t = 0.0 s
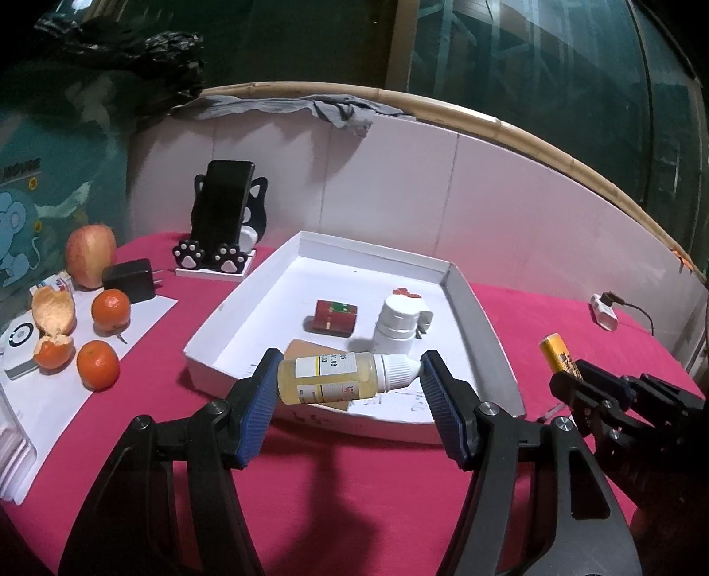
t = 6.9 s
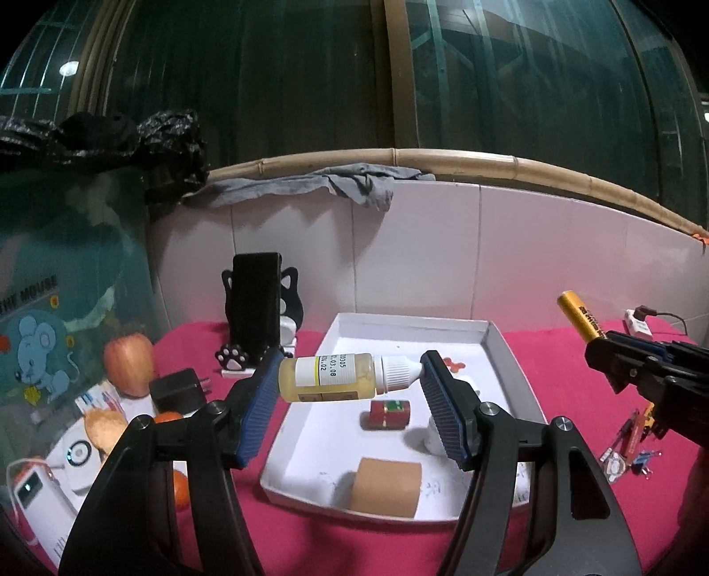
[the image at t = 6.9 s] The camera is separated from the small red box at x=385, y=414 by 250 mm.
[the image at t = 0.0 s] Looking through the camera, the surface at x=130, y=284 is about 231 mm away.
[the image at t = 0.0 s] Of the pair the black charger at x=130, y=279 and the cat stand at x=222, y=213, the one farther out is the cat stand.
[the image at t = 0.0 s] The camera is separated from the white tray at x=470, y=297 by 322 mm.
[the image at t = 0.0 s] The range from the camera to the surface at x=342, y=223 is 427 mm.
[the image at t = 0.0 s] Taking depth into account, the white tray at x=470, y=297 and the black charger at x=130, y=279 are 406 mm apart.
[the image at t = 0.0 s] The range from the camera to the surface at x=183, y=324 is 238 mm.
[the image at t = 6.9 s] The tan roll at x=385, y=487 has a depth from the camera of 153 mm.
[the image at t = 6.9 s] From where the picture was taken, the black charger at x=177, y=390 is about 250 mm away.
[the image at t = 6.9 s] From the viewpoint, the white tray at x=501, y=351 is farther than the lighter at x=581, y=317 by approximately 213 mm.
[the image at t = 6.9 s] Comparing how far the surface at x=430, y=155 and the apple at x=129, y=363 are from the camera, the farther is the surface at x=430, y=155.
